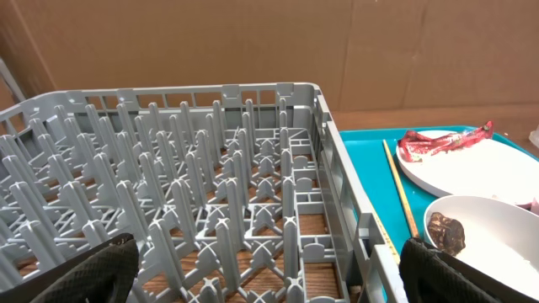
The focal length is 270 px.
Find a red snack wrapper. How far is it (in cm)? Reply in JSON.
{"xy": [418, 146], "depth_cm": 41.9}
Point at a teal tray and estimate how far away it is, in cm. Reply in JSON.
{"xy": [362, 140], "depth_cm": 49.0}
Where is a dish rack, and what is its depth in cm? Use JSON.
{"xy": [197, 171], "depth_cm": 30.8}
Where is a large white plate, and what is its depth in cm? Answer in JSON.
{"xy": [487, 171], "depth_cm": 39.9}
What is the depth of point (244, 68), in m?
0.560
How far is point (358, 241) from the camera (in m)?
0.209
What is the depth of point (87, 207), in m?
0.277
